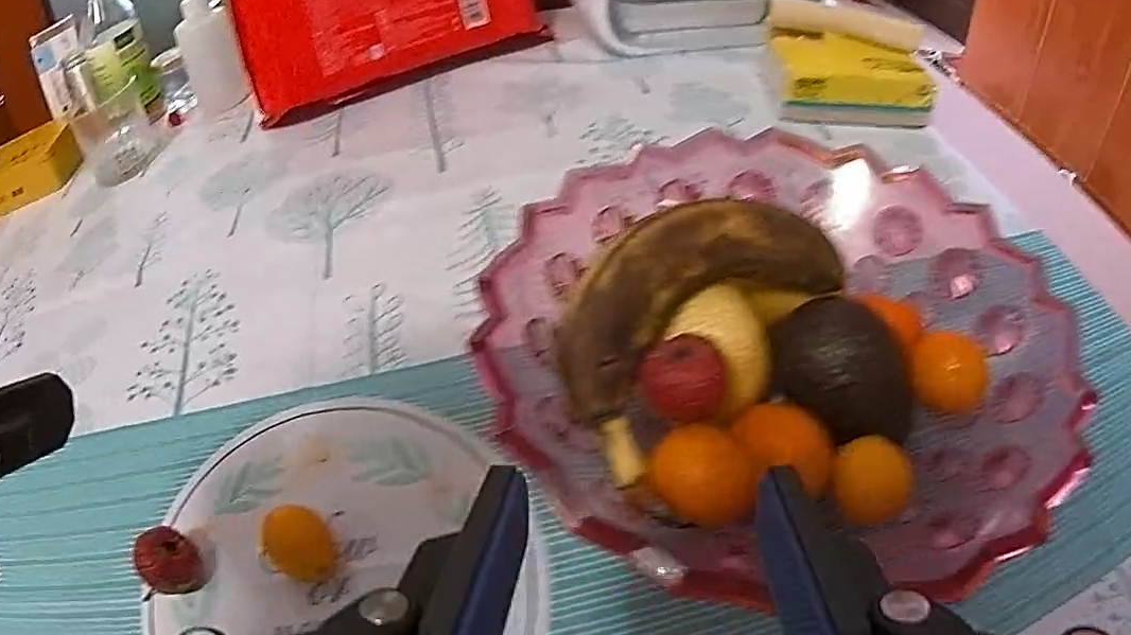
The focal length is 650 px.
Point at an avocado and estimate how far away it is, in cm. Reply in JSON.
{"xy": [847, 364], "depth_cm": 24.9}
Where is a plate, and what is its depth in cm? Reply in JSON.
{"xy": [385, 433], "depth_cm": 30.0}
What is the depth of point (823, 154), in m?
0.358
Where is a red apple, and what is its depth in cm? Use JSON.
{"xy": [682, 380], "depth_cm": 22.2}
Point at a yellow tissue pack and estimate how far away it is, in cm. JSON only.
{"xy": [852, 72], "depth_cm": 47.9}
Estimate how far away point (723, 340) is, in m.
0.250
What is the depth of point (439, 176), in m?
0.451
